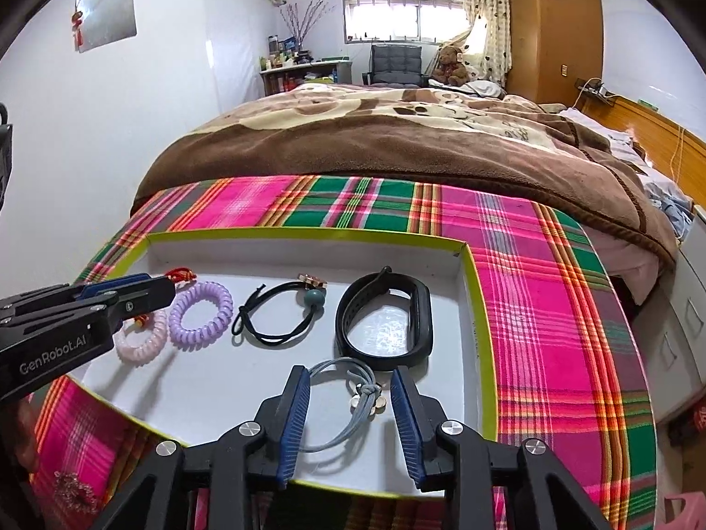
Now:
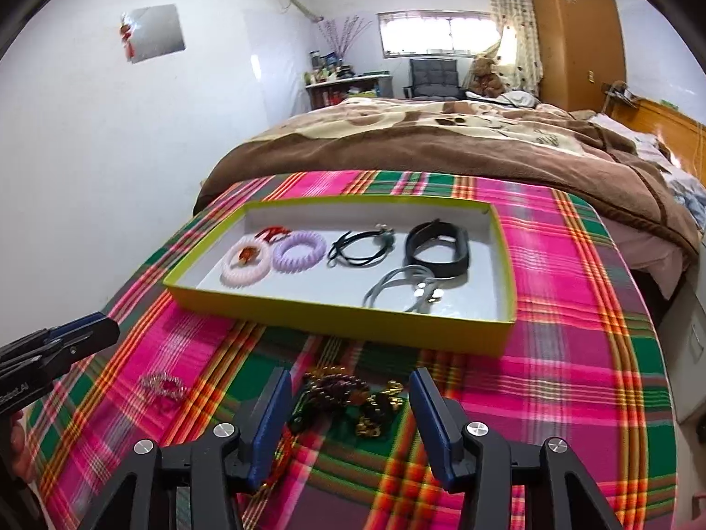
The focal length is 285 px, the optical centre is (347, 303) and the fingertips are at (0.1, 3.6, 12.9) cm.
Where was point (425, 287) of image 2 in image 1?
[363, 399]
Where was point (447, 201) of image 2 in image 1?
[402, 237]
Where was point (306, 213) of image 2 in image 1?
[216, 251]
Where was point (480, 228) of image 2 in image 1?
[448, 273]
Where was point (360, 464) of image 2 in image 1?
out of view
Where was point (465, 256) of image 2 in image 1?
[424, 344]
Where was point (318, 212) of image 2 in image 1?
[230, 250]
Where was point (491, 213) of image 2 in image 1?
[464, 257]
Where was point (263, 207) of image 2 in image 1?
[168, 240]
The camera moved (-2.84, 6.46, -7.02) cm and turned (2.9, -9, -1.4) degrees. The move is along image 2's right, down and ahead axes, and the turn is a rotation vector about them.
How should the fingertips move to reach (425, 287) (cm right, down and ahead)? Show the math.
In image 1: (363, 399)
Lens distortion: small
Without the rotation = (363, 399) rotated by (-2.9, 9, 1.4) degrees = (407, 419)
Parallax in y = 419 − 287 = 132 px
Pixels from centre = 419 − 303 = 116 px
Depth = (focal length × move down − pixels from centre × move ahead) / parallax = (285 × 6.46 − 116 × (-7.02)) / 132 = (1841.1 − (-814.32)) / 132 = 2655.42 / 132 = 20.1 cm
Right of the camera = (x − centre x) × depth / focal length = (425 − 347) × 20.1 / 285 = 5.5 cm
Down from the camera = (y − centre y) × depth / focal length = (287 − 303) × 20.1 / 285 = -1.1 cm
From the fingertips = (right, down, depth) − fingertips = (5.5, -1.1, 20.1) − (0.1, 3.6, 12.9) = (5.4, -4.7, 7.2) cm
Between the fingers? no
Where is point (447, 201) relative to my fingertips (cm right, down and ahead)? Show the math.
In image 1: (402, 237)
Lens distortion: too large to triangulate
Estimated depth ≈ 24.7 cm
Right of the camera ≈ 9.5 cm
Down from the camera ≈ -9.7 cm
From the fingertips = (right, down, depth) − fingertips = (9.5, -9.7, 24.7) − (0.1, 3.6, 12.9) = (9.4, -13.3, 11.8) cm
Between the fingers? no
